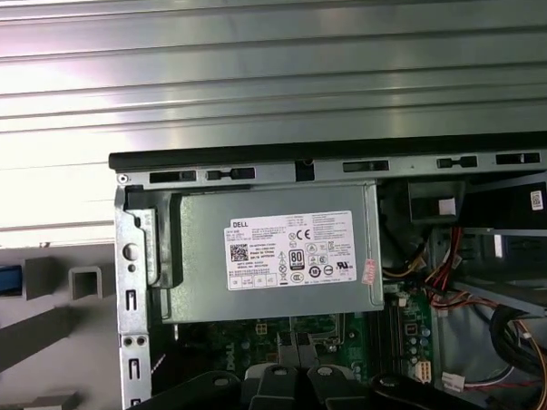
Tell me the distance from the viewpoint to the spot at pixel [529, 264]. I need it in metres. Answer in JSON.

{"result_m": 0.355}

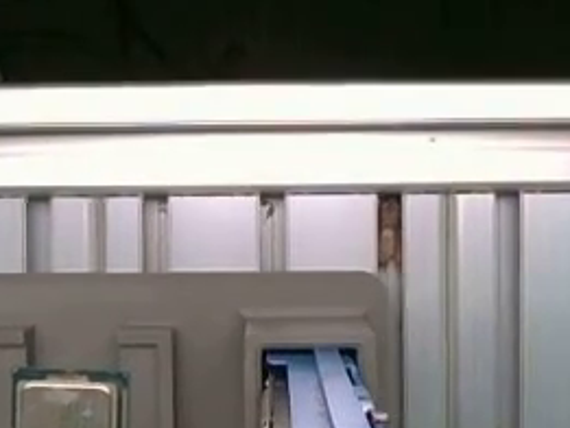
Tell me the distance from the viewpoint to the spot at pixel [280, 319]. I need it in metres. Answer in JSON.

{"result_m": 0.275}

